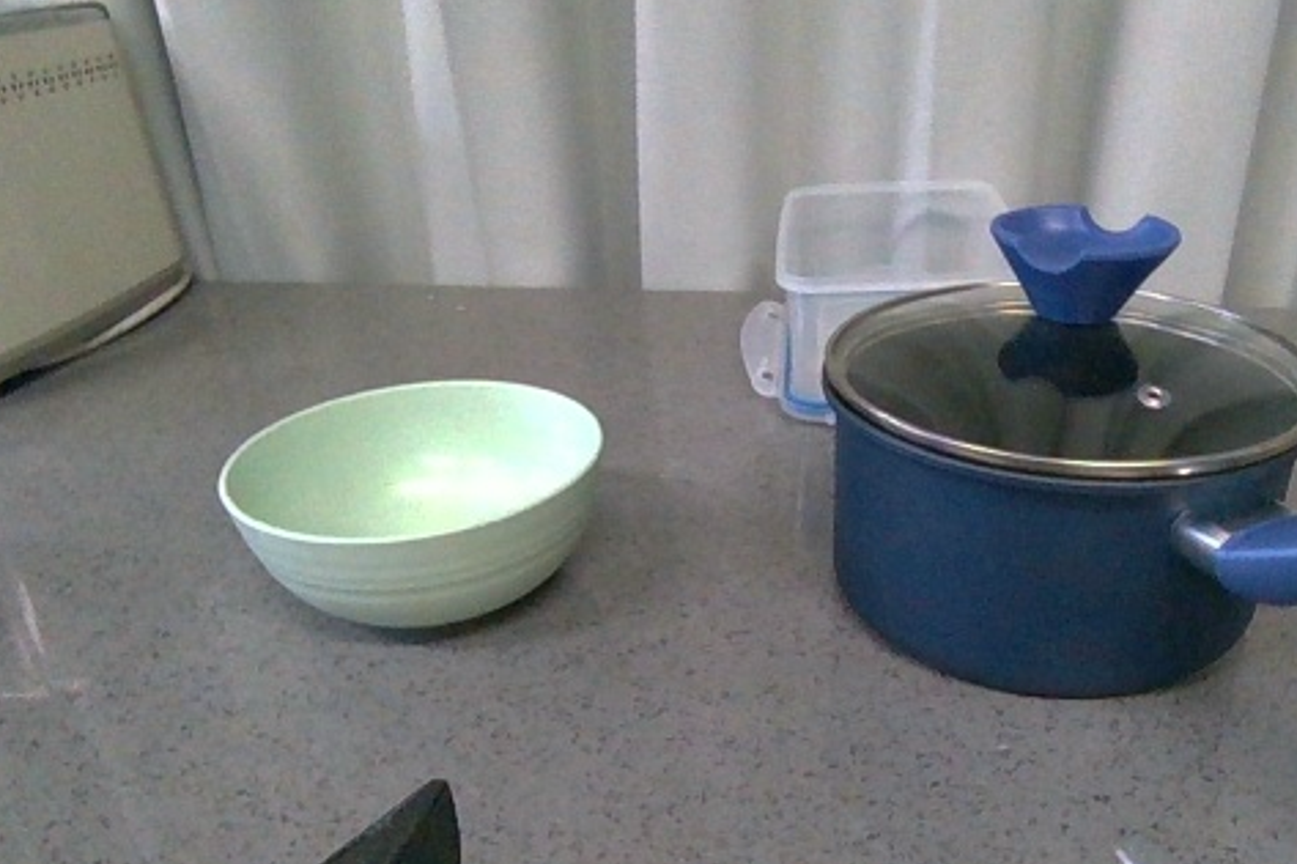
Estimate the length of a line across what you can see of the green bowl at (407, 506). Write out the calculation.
Physical span ~ 12.3 cm
Edge pixels: (226, 504), (590, 504)
Span in pixels = 590 - 226 = 364 px
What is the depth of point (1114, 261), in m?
0.333
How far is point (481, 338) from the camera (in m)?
0.664
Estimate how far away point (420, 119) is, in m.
0.701
